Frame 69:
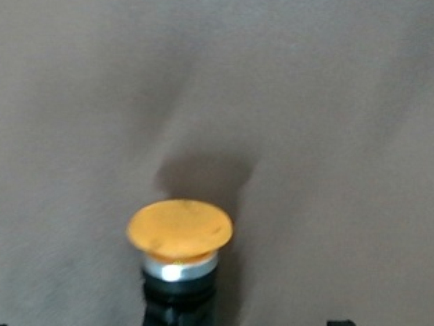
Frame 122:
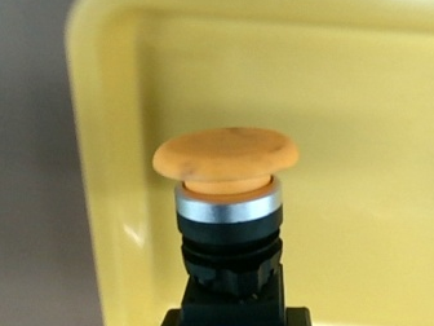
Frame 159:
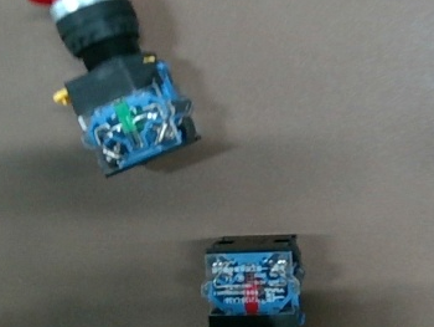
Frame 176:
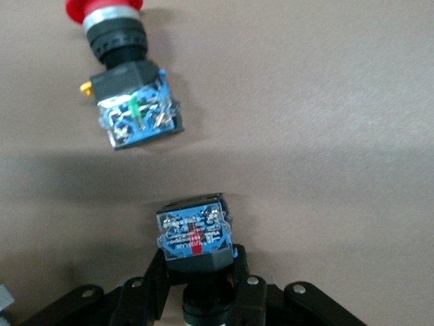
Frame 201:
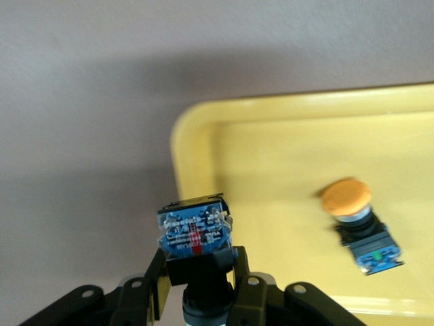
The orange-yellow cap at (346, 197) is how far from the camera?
20.9 cm
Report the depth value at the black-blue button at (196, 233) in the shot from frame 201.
12.9 cm
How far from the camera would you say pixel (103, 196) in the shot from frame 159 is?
22.0 cm
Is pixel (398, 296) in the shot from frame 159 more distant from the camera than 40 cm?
no
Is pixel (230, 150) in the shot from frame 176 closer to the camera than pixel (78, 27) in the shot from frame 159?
yes
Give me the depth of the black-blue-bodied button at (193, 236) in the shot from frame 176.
13.3 cm
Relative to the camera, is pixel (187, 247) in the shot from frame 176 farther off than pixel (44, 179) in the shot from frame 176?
no
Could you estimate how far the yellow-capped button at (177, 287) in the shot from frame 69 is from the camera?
20.0 cm
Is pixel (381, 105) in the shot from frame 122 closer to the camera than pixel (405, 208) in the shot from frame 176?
no
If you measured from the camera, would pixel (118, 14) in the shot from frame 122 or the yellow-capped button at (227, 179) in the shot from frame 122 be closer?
the yellow-capped button at (227, 179) in the shot from frame 122
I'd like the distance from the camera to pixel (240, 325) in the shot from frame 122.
12.9 cm
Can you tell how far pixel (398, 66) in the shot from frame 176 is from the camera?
14.4 cm
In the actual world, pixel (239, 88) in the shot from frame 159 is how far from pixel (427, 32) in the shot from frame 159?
7.9 cm
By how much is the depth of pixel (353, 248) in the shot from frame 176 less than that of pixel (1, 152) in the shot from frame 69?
6.9 cm
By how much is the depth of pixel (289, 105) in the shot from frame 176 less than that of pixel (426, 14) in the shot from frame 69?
5.8 cm
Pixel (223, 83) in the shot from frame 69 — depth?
21.5 cm
